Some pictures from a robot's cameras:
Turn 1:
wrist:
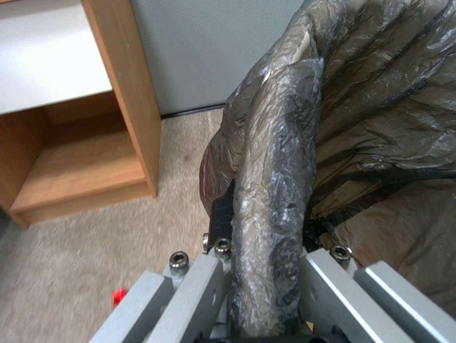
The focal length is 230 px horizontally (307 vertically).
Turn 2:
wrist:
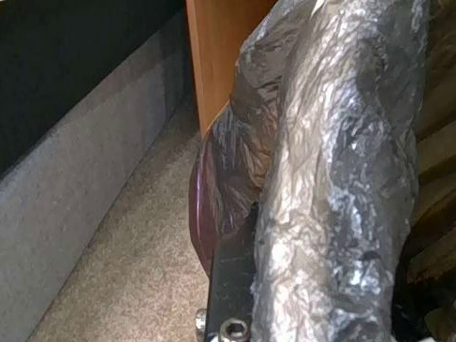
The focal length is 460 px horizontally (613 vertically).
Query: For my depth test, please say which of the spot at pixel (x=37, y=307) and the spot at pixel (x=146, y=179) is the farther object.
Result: The spot at pixel (x=146, y=179)
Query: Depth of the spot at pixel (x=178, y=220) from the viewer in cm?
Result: 54 cm
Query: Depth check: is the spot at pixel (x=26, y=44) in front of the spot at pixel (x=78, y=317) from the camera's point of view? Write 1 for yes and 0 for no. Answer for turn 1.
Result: 1
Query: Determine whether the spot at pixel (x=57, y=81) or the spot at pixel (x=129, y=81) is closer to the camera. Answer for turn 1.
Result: The spot at pixel (x=57, y=81)
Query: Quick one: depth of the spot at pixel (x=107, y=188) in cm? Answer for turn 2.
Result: 54 cm
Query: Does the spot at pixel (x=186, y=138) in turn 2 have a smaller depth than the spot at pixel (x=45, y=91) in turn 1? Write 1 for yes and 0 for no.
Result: 0
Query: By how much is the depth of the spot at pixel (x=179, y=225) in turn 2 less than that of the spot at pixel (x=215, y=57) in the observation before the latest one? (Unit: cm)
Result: 20 cm
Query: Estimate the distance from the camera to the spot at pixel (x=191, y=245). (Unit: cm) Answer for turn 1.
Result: 57 cm
